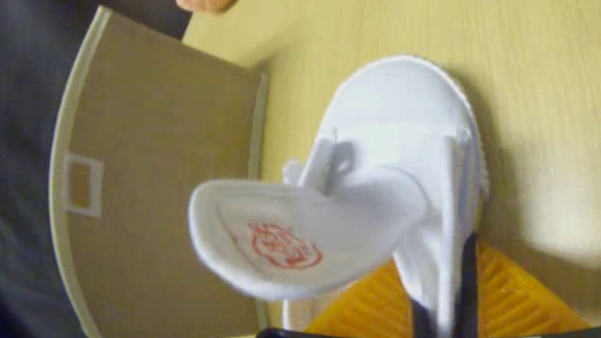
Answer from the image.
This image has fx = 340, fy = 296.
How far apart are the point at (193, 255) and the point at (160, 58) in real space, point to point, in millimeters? Roughly 171 mm.
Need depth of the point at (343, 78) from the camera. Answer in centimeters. Roughly 24.2 cm.
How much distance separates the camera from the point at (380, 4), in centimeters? Roughly 22.5 cm.
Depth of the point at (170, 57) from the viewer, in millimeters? Roughly 255 mm.
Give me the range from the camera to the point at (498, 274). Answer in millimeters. Roughly 107 mm.
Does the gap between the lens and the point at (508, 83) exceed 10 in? No.
